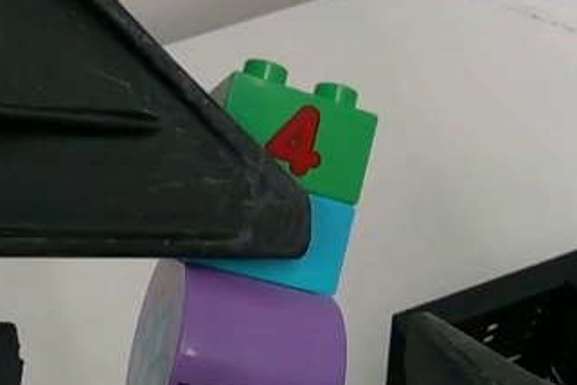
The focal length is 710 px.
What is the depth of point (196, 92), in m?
0.128
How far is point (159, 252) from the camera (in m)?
0.129
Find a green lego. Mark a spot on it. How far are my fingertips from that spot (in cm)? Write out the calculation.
Where the fingertips would meet: at (212, 334), depth ≈ 14.9 cm
Green lego: at (319, 134), depth ≈ 14.1 cm
Ahead = object depth - fingertip depth = 14.1 - 14.9 = -0.8 cm
Right of the fingertips ≈ 2.1 cm
Down from the fingertips ≈ -4.1 cm
Distance = sqrt(ahead^2 + right^2 + down^2) = sqrt((-0.8)^2 + 2.1^2 + (-4.1)^2) = 4.7 cm
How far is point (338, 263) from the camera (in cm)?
14.1
